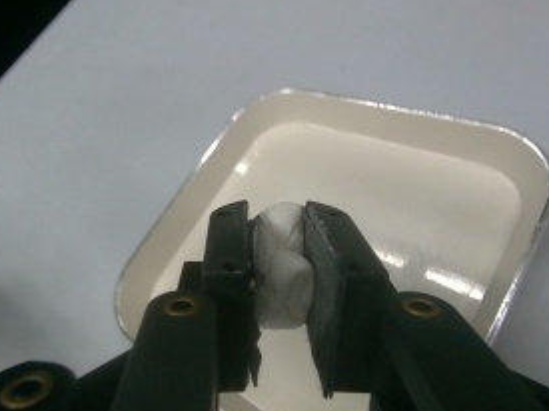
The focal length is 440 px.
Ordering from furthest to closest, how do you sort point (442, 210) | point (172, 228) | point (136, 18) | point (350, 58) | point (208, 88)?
point (136, 18)
point (208, 88)
point (350, 58)
point (172, 228)
point (442, 210)

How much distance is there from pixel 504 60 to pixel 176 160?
0.590ft

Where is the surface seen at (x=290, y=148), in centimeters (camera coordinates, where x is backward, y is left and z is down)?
(-23.5, -0.8, -3.0)

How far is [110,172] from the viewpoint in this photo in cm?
27.8

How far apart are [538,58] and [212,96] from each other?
0.580 ft

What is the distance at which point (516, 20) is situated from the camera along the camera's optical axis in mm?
232

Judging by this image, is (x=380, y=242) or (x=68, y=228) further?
(x=68, y=228)

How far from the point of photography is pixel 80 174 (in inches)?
11.33

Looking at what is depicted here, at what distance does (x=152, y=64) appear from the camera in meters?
0.329

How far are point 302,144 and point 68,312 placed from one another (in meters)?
0.157

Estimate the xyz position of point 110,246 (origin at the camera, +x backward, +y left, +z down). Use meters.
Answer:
(-0.243, 0.095, 0.024)

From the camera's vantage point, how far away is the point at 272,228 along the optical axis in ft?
0.322

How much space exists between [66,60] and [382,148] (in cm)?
31.5

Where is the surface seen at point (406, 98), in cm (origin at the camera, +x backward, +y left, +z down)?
(-22.9, -6.6, -5.4)

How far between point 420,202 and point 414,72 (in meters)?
0.081

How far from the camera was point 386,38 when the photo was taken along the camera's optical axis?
25.7cm

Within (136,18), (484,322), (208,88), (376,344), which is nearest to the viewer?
(376,344)

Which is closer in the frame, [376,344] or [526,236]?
[376,344]

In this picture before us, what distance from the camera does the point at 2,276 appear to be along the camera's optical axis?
261 millimetres

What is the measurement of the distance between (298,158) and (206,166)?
4.8cm

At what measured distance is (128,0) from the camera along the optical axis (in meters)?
0.404

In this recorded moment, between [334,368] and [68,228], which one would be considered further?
[68,228]

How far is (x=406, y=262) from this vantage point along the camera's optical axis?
18.2 cm
